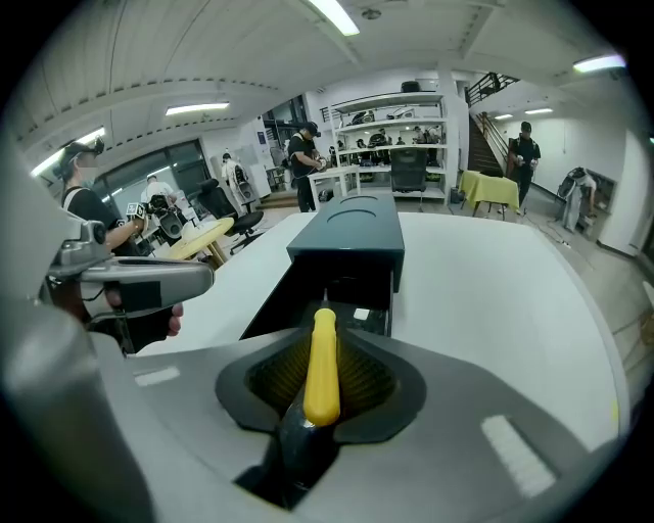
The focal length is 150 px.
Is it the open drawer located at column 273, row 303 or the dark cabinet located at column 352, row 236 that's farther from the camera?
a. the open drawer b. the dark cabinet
b
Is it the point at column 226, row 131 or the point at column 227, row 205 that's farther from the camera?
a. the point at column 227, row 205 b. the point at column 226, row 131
b
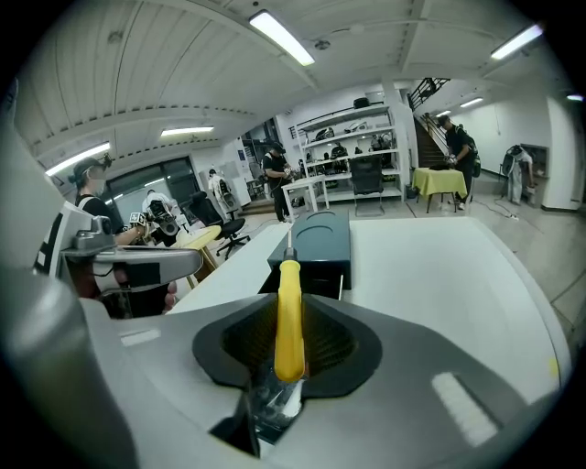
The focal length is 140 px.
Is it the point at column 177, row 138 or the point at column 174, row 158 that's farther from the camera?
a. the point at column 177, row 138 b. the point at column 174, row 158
b
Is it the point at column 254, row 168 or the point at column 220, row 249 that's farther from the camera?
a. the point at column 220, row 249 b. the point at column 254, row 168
b
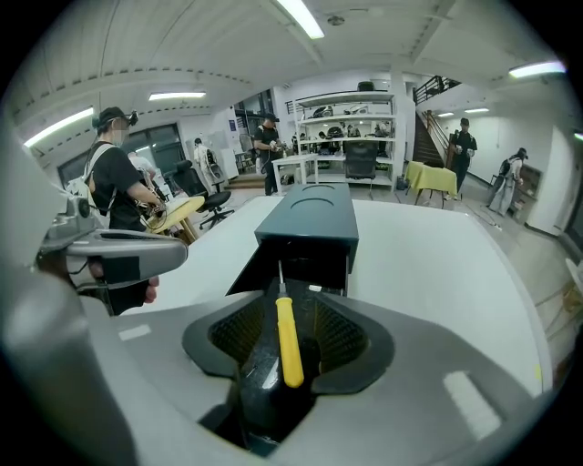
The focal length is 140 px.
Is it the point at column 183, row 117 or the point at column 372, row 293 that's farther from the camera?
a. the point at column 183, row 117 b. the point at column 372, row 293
a
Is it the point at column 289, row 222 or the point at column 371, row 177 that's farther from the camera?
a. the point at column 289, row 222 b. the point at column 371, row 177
b
